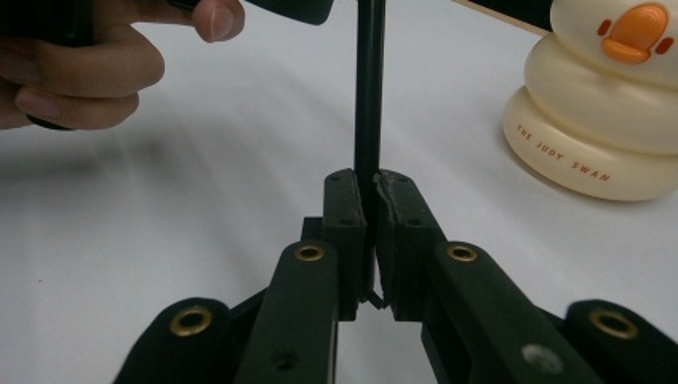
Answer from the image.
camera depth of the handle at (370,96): 8.1 cm
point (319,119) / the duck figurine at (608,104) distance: 15.4 cm
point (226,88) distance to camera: 24.7 cm
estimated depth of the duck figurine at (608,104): 15.8 cm
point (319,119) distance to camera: 23.0 cm
